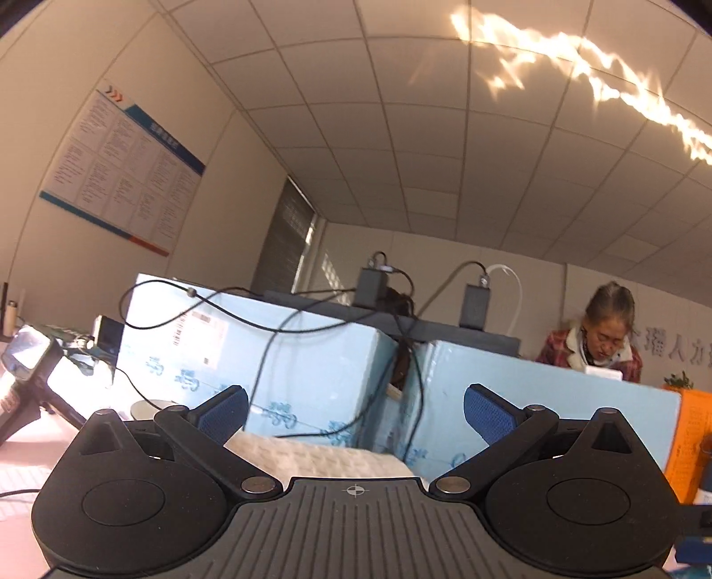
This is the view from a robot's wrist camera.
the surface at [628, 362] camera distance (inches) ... 32.0
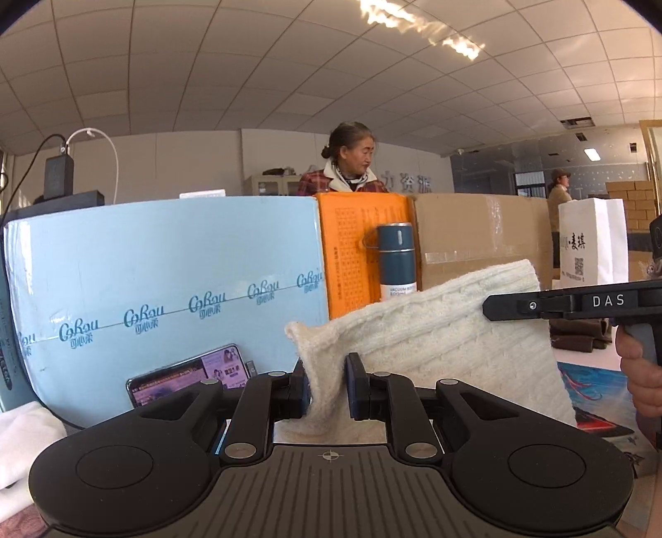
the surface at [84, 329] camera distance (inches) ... 10.2
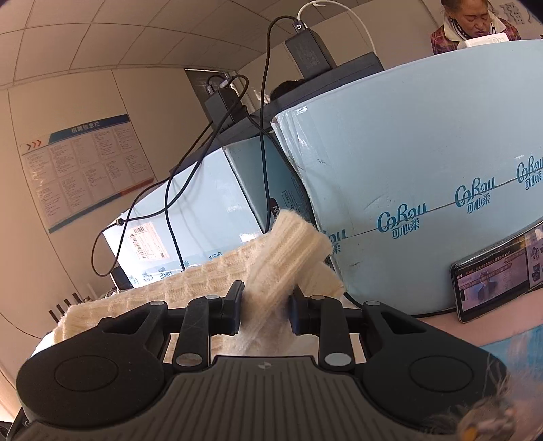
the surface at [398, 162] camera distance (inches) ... 8.0
